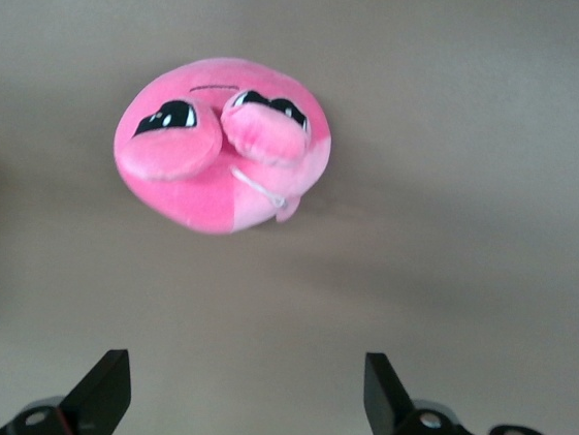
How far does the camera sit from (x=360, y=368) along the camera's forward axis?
0.515 m

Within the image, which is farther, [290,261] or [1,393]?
[1,393]

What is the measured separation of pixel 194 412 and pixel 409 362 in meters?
0.292

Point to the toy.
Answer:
[223,144]

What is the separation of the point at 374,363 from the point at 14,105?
438 mm

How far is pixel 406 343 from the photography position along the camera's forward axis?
50.5cm

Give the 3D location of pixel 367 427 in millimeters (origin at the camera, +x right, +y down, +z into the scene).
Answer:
(107, 286, 547)

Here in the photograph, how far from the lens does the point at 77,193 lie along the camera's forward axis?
0.431 m

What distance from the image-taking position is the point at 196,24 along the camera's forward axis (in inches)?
14.98

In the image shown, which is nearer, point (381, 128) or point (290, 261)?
point (381, 128)

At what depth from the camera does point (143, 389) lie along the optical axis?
51.7 centimetres

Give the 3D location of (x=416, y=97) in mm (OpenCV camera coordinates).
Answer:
(129, -122, 410)

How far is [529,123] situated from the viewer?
0.422 metres

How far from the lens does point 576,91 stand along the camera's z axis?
0.413m

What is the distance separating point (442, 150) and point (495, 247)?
13.6 centimetres

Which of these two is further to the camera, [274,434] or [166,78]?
[274,434]

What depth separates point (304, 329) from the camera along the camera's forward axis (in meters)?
0.494

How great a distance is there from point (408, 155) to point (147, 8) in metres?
0.300
